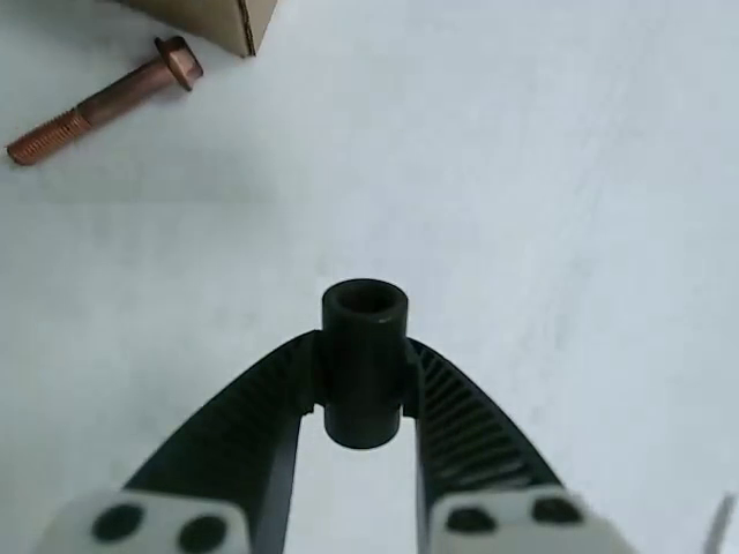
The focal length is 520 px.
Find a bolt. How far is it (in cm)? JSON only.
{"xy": [105, 100], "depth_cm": 19.2}
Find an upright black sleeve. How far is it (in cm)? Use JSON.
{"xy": [364, 359], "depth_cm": 11.8}
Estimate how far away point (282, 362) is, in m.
0.119
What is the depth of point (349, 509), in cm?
21.3
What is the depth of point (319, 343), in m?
0.128
